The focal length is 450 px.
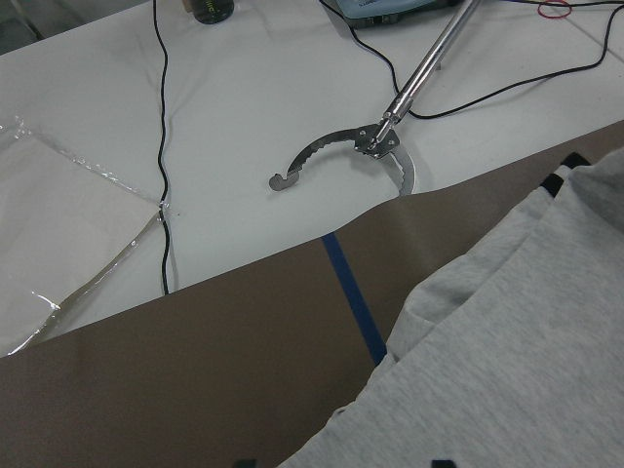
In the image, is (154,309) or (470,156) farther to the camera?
(470,156)

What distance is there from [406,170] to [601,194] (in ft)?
0.692

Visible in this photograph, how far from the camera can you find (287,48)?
656 mm

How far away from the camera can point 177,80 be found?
65.7 centimetres

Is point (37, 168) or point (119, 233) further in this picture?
point (37, 168)

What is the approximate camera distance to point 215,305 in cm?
31.6

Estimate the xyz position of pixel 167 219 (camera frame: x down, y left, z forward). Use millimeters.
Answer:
(-19, 163, 508)

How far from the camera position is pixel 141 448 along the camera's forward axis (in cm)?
27.1

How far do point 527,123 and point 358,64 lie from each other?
232 millimetres

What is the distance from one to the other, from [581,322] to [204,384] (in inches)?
8.97

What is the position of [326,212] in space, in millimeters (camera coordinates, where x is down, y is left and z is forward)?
(-26, -14, 475)

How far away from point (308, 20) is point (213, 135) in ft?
0.834

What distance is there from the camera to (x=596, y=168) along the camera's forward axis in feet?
0.902

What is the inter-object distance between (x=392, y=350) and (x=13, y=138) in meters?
0.633

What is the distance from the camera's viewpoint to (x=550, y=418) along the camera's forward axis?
0.782 feet

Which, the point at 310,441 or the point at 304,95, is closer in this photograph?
the point at 310,441

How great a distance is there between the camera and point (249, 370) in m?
0.286

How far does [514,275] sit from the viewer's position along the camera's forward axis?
0.889 ft

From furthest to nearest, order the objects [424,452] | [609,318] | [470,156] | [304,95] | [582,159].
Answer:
[304,95] → [470,156] → [582,159] → [609,318] → [424,452]

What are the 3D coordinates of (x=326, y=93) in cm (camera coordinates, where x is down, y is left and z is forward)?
(-18.5, -1.8, 58.6)

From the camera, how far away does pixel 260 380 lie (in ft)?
0.924

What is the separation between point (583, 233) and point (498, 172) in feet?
0.269

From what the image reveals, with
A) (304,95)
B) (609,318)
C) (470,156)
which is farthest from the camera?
(304,95)
